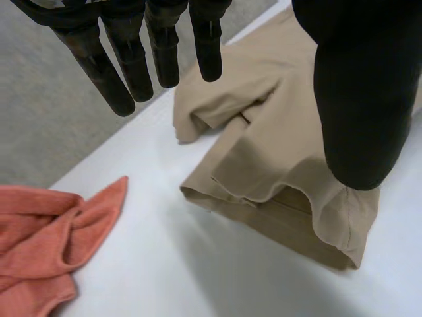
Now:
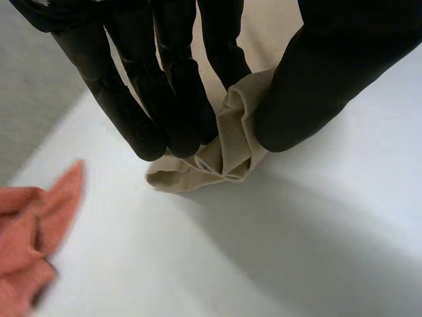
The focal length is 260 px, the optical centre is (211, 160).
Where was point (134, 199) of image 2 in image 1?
[175, 230]
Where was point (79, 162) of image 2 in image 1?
[124, 179]
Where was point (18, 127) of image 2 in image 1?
[74, 133]
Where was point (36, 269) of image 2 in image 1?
[59, 283]
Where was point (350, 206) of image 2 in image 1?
out of view
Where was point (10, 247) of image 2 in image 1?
[40, 252]
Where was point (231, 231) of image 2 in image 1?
[287, 298]
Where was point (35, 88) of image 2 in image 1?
[98, 101]
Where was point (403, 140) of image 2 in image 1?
out of view
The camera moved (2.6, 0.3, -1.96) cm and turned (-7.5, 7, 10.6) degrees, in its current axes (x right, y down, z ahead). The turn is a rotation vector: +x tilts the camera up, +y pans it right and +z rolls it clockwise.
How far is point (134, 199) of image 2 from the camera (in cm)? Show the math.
Same point in image 1: (175, 230)
Lens distortion: small
With the camera's turn undone = (175, 230) rotated by (7.5, -7, -10.6) degrees = (154, 204)
Parallax in x = 154 − 134 = 20 px
Pixels from centre = 154 − 211 = -57 px
Depth = (focal length × move right − pixels from centre × move ahead) ÷ parallax = (260 × 2.6 − (-57) × (-1.96)) ÷ 20 = (676 − 111.72) ÷ 20 = 564.28 ÷ 20 = 28.2 cm
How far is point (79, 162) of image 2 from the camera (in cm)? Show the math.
Same point in image 1: (124, 179)
Lens distortion: small
With the camera's turn undone = (124, 179) rotated by (7.5, -7, -10.6) degrees = (90, 165)
Parallax in x = 90 − 79 = 11 px
Pixels from centre = 90 − 211 = -121 px
Depth = (focal length × move right − pixels from centre × move ahead) ÷ parallax = (260 × 2.6 − (-121) × (-1.96)) ÷ 11 = (676 − 237.16) ÷ 11 = 438.84 ÷ 11 = 39.9 cm
